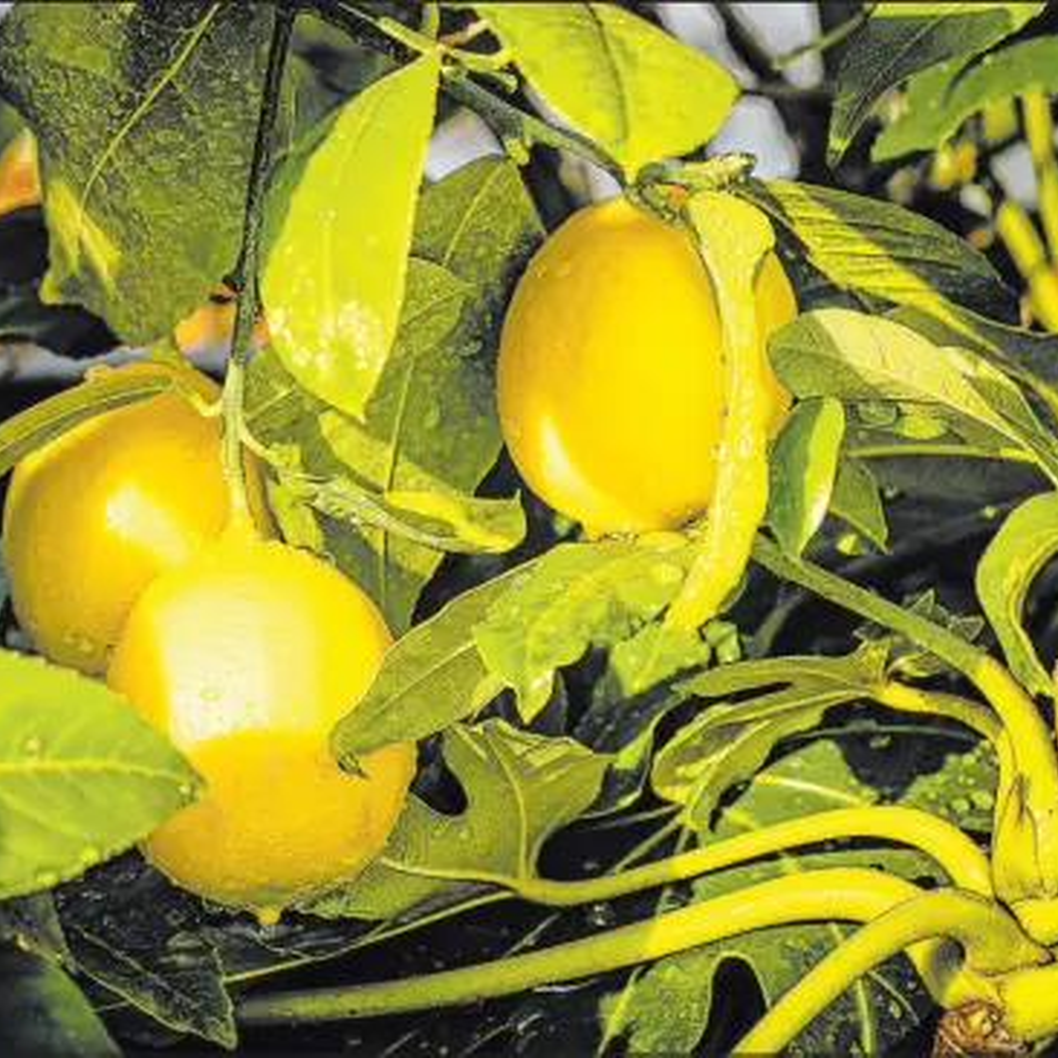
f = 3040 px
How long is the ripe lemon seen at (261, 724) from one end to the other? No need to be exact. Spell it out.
Eight centimetres.
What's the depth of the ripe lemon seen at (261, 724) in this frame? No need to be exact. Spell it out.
Sixty-two centimetres.
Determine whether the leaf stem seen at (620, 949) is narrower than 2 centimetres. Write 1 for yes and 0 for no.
1
